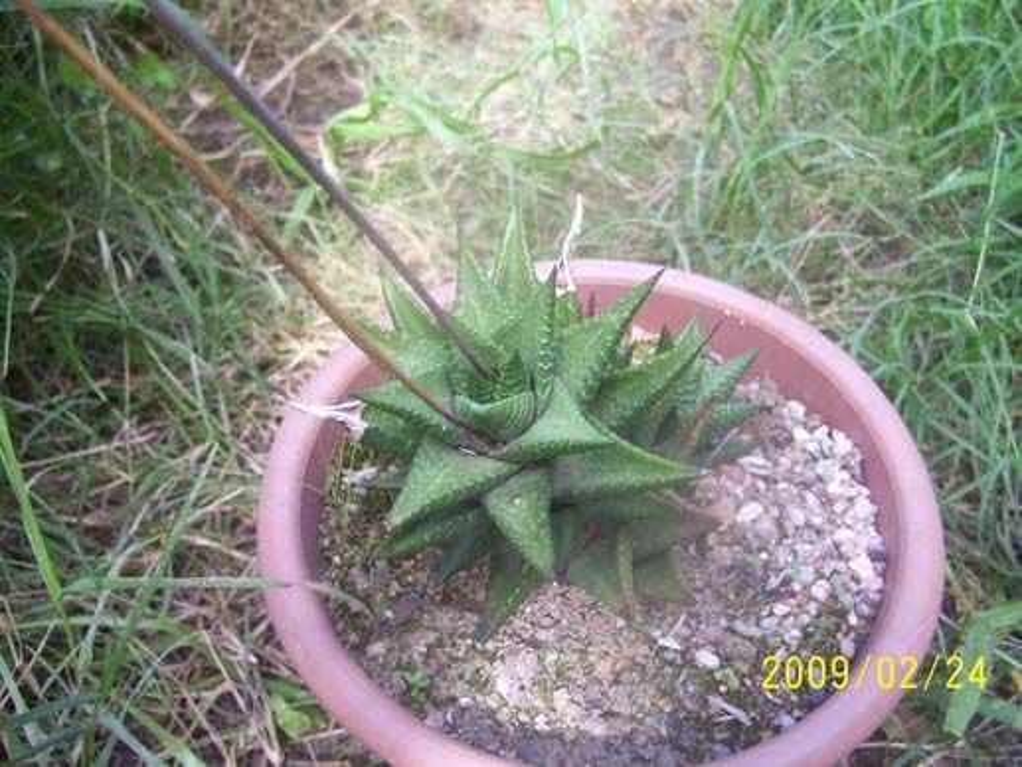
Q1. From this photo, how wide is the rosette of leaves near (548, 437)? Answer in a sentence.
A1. Width-wise, the rosette of leaves near (548, 437) comes in at 0.100 metres.

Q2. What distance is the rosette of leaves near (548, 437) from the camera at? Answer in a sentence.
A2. Looking through the camera, the rosette of leaves near (548, 437) is about 0.413 metres away.

